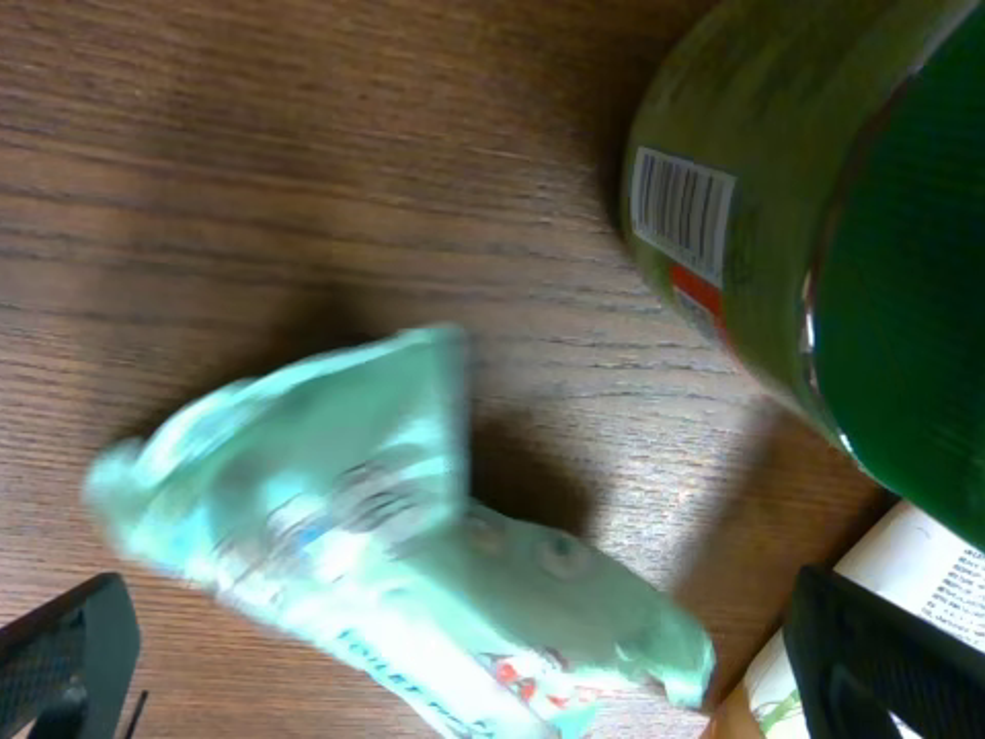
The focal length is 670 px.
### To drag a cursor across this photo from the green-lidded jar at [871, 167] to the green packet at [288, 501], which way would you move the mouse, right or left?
left

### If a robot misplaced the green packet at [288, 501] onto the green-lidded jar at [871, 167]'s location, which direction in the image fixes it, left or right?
left

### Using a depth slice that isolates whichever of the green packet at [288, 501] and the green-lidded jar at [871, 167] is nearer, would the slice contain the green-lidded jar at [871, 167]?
yes

